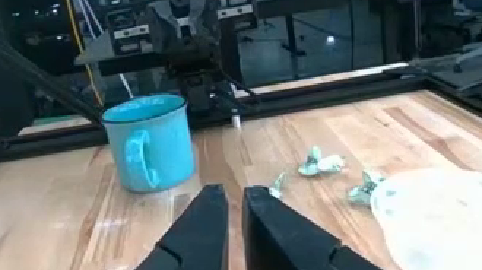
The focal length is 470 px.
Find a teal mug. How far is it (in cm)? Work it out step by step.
Location: (146, 121)
Endpoints: (111, 149), (190, 138)
Apparent size = sqrt((190 - 111)^2 + (149 - 138)^2) = 80 px
True size ≈ 9.6 cm
Distance from the camera = focal length * true size / apparent size = 470 * 9.6 / 80 = 56.4 cm
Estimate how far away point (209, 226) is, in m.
0.082
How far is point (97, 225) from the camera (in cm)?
51.8
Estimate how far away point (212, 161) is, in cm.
63.2
